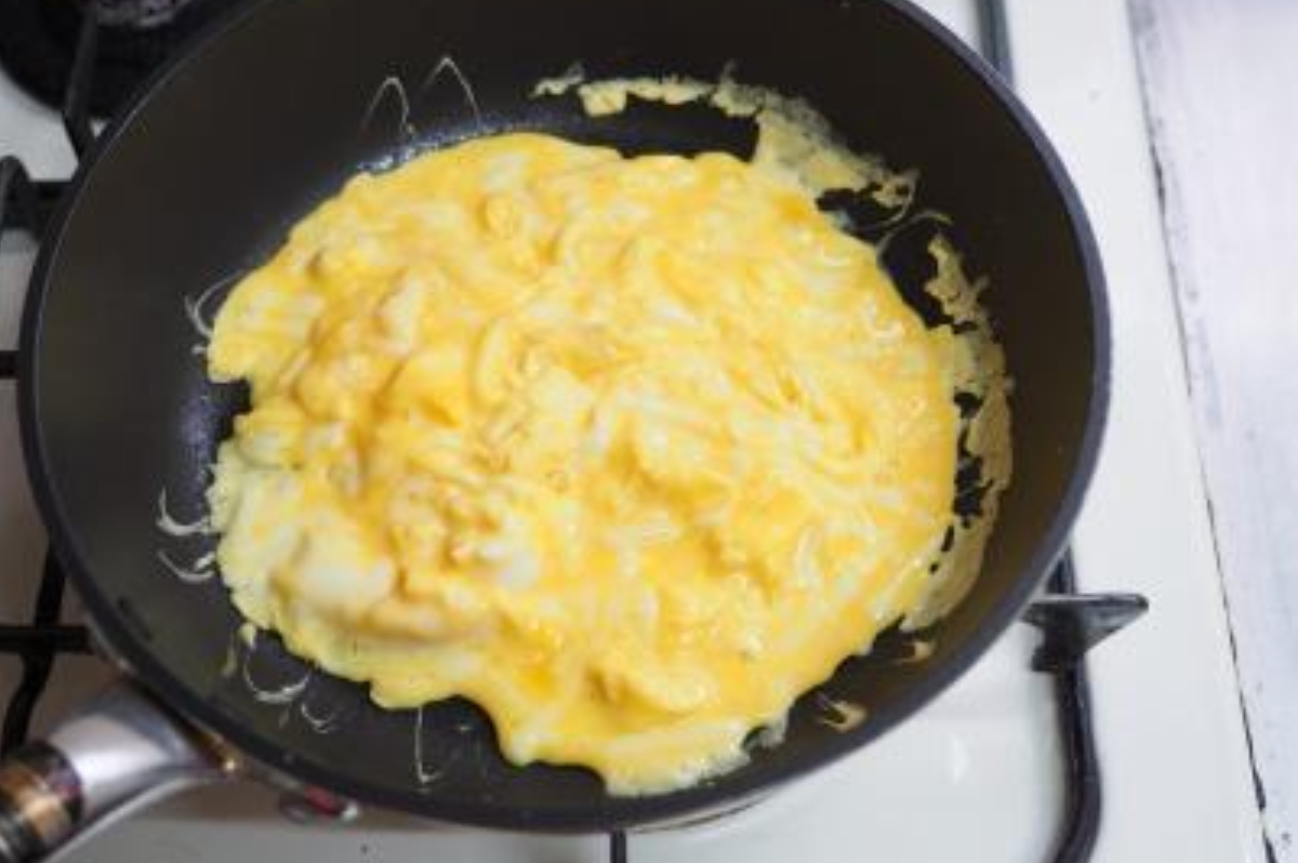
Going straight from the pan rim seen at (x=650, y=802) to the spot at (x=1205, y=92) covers 30.2 centimetres.
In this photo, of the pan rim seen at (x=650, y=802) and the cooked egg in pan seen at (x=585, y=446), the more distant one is the cooked egg in pan.
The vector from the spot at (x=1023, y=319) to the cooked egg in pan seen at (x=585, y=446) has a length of 11.9 centimetres.
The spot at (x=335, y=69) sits 63.4 centimetres from the camera.
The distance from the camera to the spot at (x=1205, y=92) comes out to 66.3 centimetres.
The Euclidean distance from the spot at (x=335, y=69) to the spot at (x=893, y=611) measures 21.8 centimetres.
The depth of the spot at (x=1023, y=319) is 58.5 centimetres.
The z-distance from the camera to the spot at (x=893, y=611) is 56.9 centimetres.
